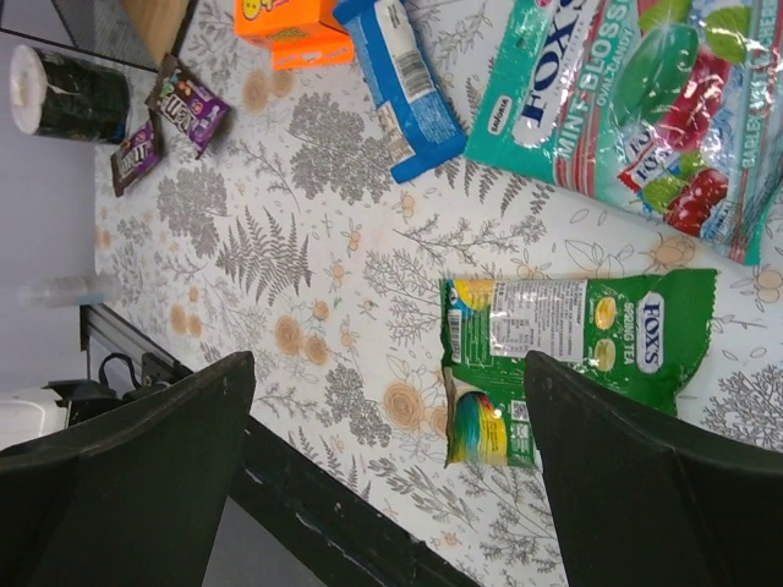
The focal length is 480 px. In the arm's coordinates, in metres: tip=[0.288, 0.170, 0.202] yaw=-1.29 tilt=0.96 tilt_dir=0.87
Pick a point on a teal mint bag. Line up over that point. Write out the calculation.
Teal mint bag: at (642, 107)
Going straight down, the gripper lands at: (572, 304)
Error right in the picture: about 0.034 m
Error up in the picture: about 0.103 m
Picture right, in the arm's axes = (cos(yaw), sin(yaw)) = (cos(-1.29), sin(-1.29)) = (0.277, -0.961)
Picture up, in the arm's axes = (-sin(yaw), cos(yaw)) = (0.961, 0.277)
Move = error right * picture right + error up * picture up = 0.034 * (0.277, -0.961) + 0.103 * (0.961, 0.277) = (0.108, -0.004) m
Goal = tip + move = (0.288, 0.170) + (0.108, -0.004) = (0.396, 0.166) m
Distance to move = sqrt(0.108^2 + (-0.004)^2) = 0.108 m
Lined up before moving (within 0.02 m)? 0.108 >= 0.02, so no
